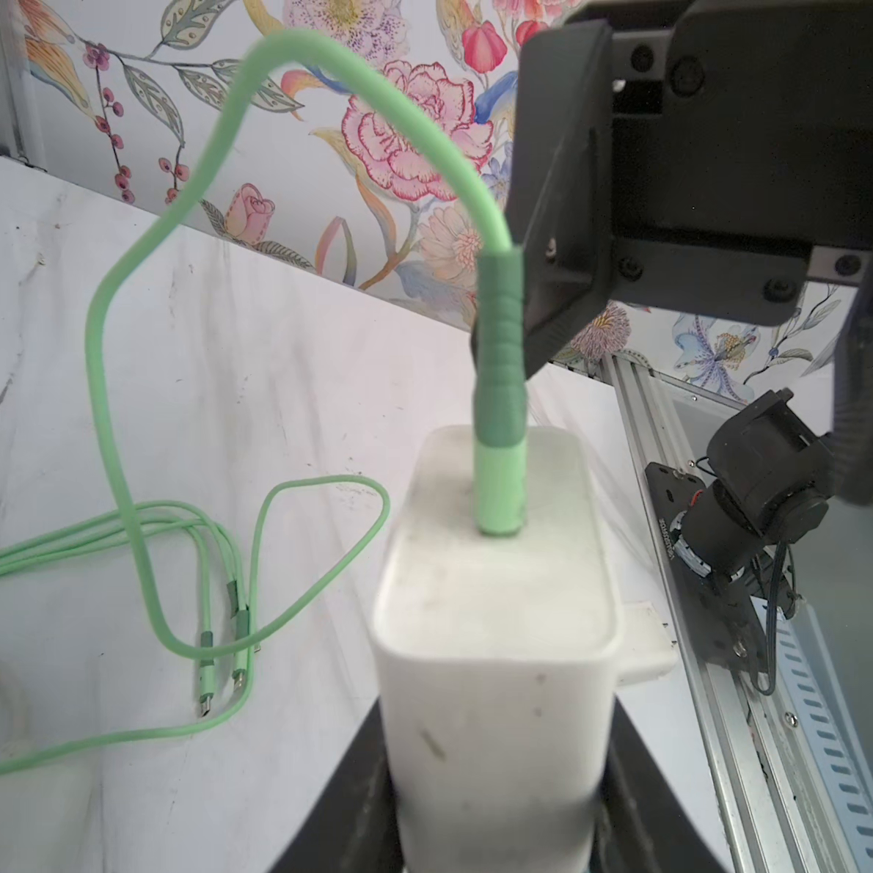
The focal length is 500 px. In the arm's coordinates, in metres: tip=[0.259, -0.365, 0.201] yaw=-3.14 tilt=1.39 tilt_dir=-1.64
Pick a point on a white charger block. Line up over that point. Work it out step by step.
White charger block: pixel (496, 609)
Going straight down, the gripper lands at: (500, 708)
Offset right in the image ≈ -0.017 m
Offset up in the image ≈ -0.009 m, after correcting for the viewing angle (in raw pixels, the point is above the landing spot)
Image right, in the arm's axes = (cos(yaw), sin(yaw)) = (cos(-3.14), sin(-3.14)) = (-1.000, -0.002)
Image up, in the arm's axes = (-sin(yaw), cos(yaw)) = (0.002, -1.000)
Move = offset right · image right + offset up · image up = -0.017 · (-1.000, -0.002) + (-0.009) · (0.002, -1.000) = (0.017, 0.009) m
Target = tip + move = (0.259, -0.365) + (0.017, 0.009) = (0.276, -0.356) m
Length of the move = √(0.017² + 0.009²) = 0.019 m
Lined up to begin with (within 0.02 m)? 0.019 < 0.02, so yes
